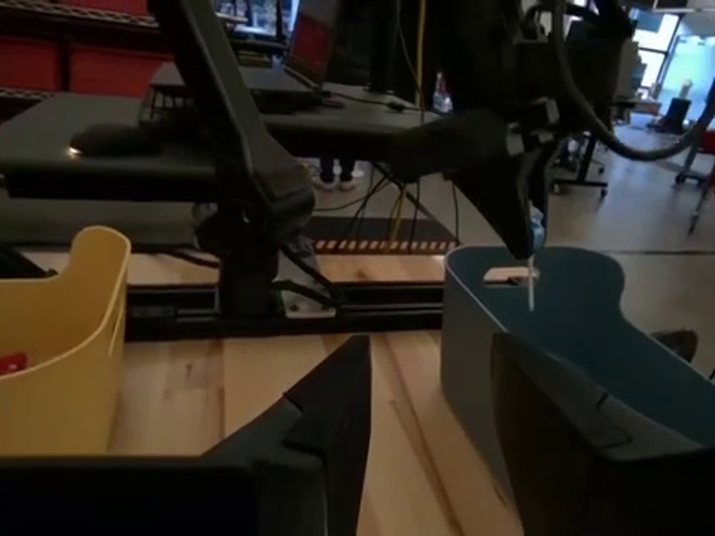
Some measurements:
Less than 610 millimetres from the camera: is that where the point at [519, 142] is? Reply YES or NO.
YES
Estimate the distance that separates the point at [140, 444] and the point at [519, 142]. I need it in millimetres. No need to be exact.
about 322 millimetres
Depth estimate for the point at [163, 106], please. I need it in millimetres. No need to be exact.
about 807 millimetres
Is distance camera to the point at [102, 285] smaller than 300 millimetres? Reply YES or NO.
NO
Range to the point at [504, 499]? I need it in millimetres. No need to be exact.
about 329 millimetres
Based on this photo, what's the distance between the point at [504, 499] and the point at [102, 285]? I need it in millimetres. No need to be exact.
about 335 millimetres
